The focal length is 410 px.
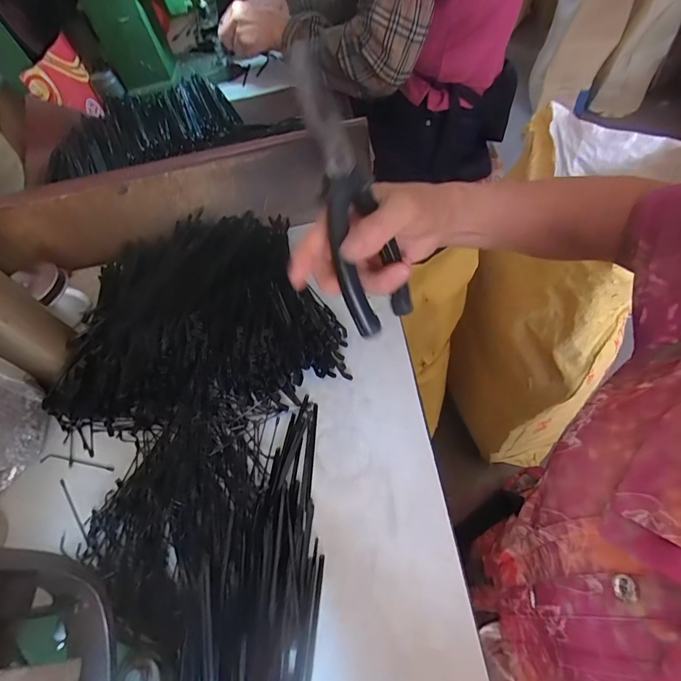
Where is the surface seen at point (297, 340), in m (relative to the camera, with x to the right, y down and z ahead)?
(-0.044, 0.000, 0.415)

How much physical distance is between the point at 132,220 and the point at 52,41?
1.566 feet

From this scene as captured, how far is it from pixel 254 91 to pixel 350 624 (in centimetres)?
84.5

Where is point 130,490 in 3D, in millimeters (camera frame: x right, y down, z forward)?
(-190, 136, 367)

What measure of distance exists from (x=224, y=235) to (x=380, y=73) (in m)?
0.380

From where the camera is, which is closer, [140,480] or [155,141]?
[140,480]

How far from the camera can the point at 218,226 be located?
1.670 feet

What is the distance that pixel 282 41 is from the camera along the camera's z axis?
0.698m

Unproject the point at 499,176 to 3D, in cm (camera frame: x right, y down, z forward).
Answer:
(36.8, -38.0, 93.6)

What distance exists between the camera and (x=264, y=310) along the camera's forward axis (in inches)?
17.45

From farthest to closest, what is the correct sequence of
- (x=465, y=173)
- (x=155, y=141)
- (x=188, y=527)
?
(x=465, y=173) → (x=155, y=141) → (x=188, y=527)

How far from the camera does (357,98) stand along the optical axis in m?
0.708

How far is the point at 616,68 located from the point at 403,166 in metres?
1.176

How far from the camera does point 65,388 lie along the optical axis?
417 mm

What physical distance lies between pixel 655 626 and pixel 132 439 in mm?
420

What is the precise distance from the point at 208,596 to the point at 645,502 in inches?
11.90

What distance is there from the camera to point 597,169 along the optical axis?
696mm

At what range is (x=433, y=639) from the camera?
0.954ft

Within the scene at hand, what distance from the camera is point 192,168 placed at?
468 mm

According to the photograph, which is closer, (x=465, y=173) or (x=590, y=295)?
(x=590, y=295)

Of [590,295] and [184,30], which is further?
[184,30]

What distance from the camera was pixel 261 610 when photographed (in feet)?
1.001

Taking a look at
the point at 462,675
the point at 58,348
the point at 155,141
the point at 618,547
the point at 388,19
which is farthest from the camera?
the point at 155,141
